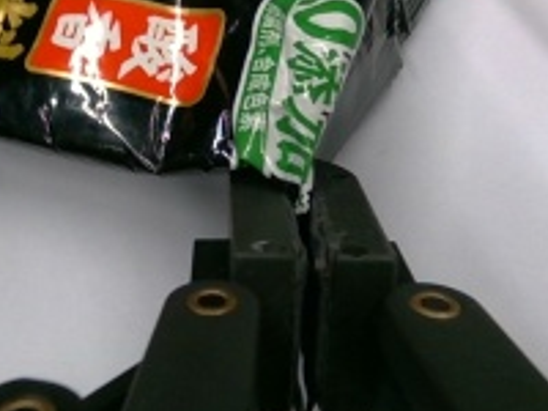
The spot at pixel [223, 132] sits 9 cm from the camera.
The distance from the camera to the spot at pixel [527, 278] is 13 cm.
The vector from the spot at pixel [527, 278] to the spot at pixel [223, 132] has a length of 8 cm.
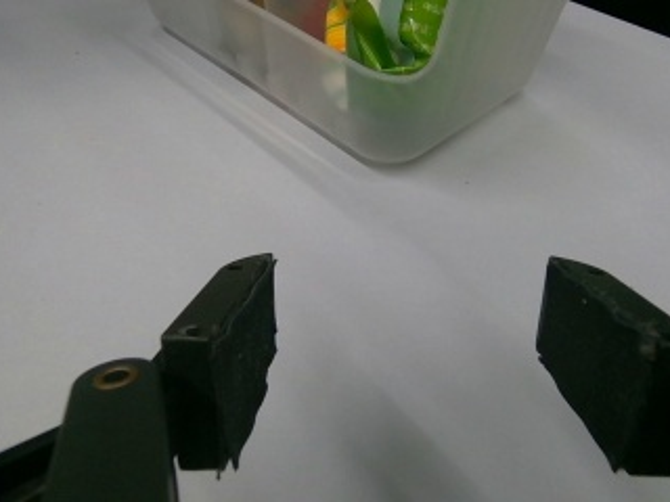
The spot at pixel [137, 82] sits 26 cm from the camera.
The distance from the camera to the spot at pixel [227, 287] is 8 cm.
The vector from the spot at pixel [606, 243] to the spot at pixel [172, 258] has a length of 18 cm.
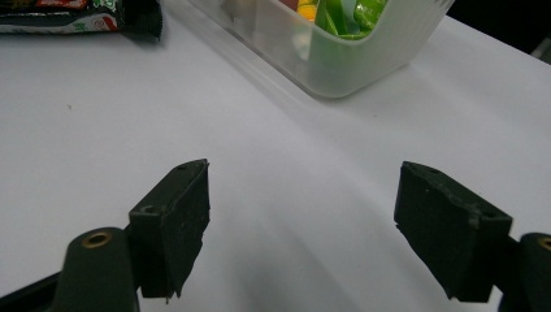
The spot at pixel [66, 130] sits 16 cm from the camera.
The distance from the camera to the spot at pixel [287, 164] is 17 cm.
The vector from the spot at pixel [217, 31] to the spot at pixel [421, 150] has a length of 19 cm.
